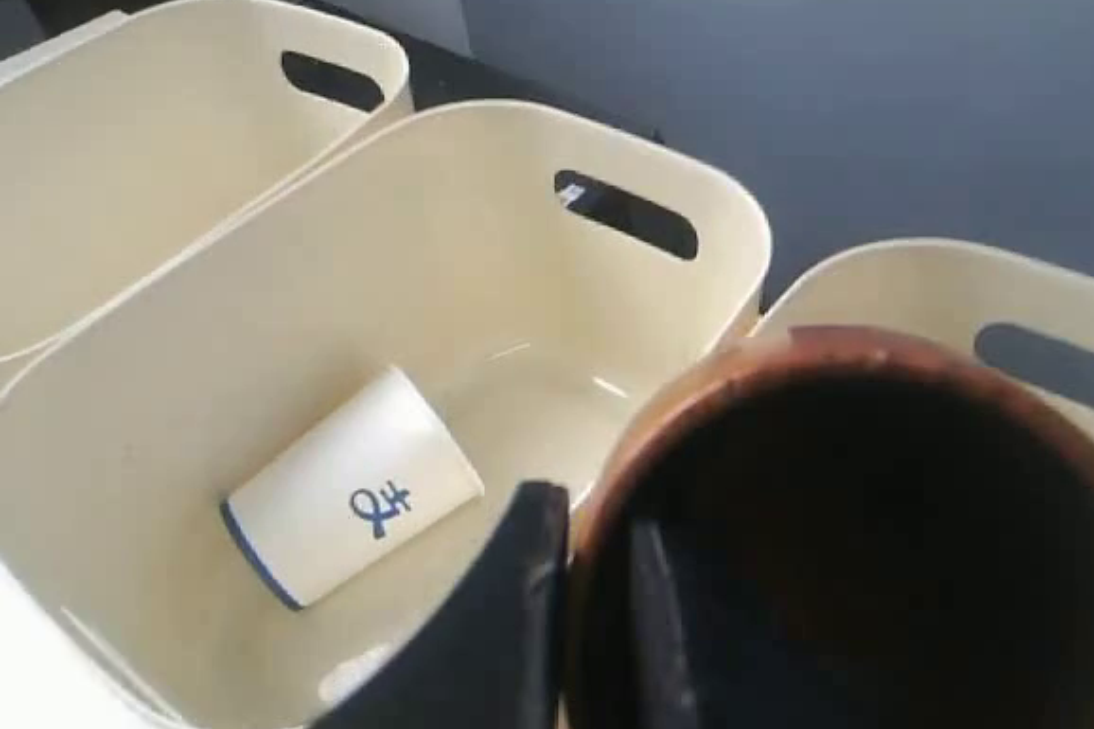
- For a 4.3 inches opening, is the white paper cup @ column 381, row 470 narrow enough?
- yes
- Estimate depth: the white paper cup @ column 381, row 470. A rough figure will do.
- Roughly 0.37 meters.
